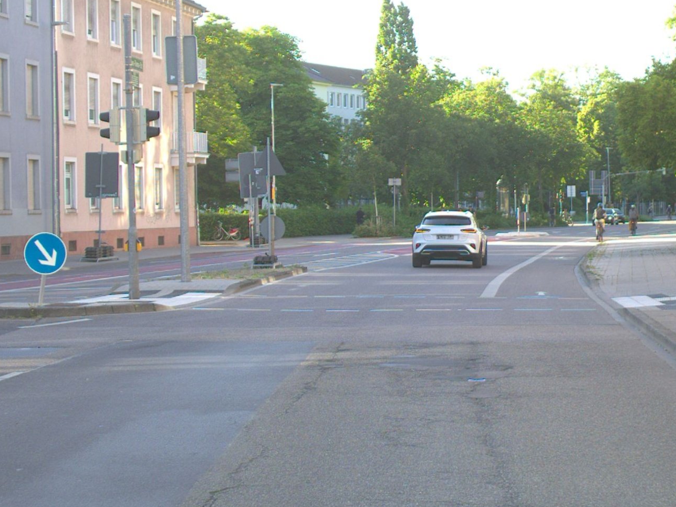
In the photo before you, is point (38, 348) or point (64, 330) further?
point (64, 330)

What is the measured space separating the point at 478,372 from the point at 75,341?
5.50 m

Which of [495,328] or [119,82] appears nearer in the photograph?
[495,328]

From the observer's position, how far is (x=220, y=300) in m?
28.8

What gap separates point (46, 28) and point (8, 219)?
311 inches

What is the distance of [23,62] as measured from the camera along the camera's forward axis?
2493 inches

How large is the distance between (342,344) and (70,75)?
48.4 metres

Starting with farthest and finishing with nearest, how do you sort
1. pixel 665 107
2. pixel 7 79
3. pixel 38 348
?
pixel 7 79
pixel 665 107
pixel 38 348

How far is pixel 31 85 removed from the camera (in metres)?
63.8

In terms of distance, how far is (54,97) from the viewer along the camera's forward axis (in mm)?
66223

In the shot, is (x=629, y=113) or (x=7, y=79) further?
(x=7, y=79)

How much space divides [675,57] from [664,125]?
18.5 feet

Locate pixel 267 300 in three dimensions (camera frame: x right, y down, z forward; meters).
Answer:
(-1.13, 0.75, 29.02)

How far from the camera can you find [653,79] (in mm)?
51831

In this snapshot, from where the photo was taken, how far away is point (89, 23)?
2761 inches

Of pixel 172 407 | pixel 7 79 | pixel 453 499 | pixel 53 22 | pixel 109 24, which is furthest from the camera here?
pixel 109 24

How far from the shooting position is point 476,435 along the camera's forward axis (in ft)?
40.2

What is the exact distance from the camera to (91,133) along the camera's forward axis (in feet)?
230

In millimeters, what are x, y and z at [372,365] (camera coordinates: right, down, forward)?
(341, 1092, 17597)

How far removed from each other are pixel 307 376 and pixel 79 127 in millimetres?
53384

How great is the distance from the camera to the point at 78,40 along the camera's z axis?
68760mm

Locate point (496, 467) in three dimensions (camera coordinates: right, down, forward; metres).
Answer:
(0.95, 1.28, 10.78)

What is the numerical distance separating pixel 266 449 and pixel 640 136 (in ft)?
140
